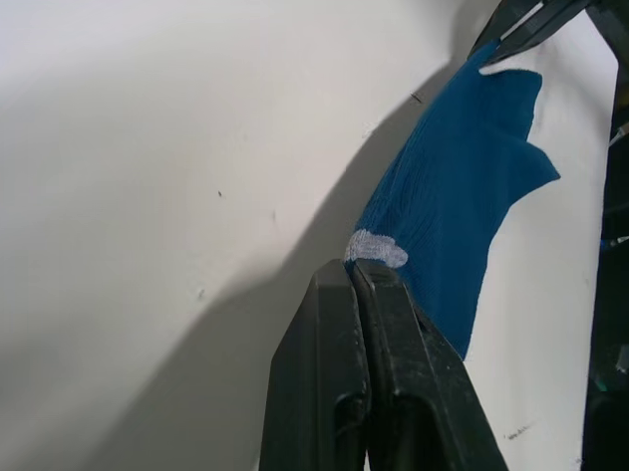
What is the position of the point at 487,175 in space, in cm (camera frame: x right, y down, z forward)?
(7.5, -2.6, 17.0)

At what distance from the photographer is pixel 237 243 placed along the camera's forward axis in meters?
0.111

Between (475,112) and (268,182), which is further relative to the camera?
(475,112)

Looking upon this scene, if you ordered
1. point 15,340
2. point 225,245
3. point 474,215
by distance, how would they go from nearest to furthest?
point 15,340
point 225,245
point 474,215

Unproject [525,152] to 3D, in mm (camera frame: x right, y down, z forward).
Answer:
(103, -40, 190)

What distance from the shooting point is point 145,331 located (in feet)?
0.299

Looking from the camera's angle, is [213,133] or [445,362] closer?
[445,362]

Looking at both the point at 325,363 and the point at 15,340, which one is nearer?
the point at 325,363

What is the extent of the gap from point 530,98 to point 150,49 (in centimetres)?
18.8

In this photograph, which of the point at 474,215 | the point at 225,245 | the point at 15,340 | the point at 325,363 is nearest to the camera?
the point at 325,363

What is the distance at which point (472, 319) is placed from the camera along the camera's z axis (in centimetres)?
13.6

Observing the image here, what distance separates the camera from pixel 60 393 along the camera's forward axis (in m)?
0.080

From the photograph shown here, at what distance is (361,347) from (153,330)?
0.054 meters

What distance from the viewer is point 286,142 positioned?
13.2cm

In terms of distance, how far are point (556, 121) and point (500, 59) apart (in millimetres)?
103

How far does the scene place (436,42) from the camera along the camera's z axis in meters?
0.217

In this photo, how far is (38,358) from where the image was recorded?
80 millimetres

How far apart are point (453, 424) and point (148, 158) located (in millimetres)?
94

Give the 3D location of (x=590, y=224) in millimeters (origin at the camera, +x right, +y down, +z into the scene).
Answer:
(186, -7, 262)

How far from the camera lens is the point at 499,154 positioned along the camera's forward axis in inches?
7.13

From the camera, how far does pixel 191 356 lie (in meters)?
0.094
